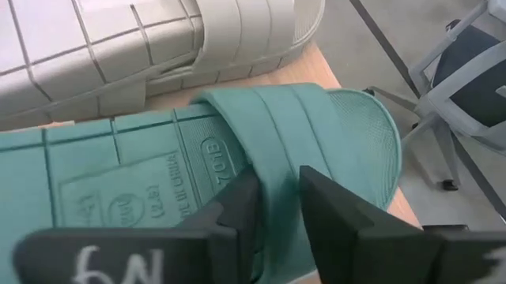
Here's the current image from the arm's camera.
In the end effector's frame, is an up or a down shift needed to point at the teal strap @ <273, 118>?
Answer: up
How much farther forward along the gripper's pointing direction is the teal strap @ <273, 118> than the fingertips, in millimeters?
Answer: 17 millimeters
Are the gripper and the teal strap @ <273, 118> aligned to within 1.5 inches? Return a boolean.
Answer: true
